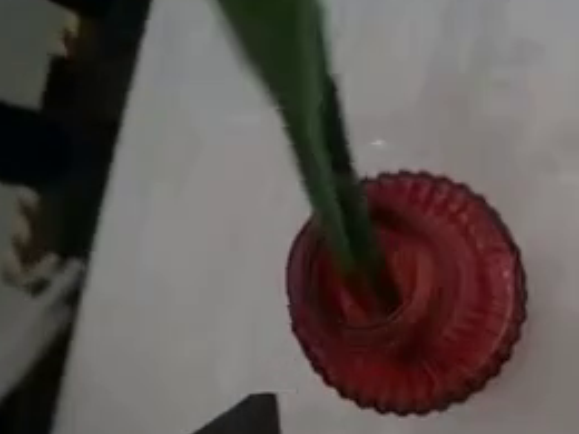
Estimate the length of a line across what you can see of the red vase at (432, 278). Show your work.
True size ≈ 5.4 cm
Opposite edges: (312, 362), (506, 228)
Size in pixels = √((506 - 312)² + (362 - 228)²) = 236 px
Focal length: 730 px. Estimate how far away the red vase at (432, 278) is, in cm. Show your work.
Distance = focal length × true size / size in pixels = 730 × 5.4 / 236 = 16.7 cm
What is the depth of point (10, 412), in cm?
29.1
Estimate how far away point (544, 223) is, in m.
0.249
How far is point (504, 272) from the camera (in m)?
0.162
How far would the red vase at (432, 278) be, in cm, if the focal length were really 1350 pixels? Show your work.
Distance = focal length × true size / size in pixels = 1350 × 5.4 / 236 = 30.9 cm
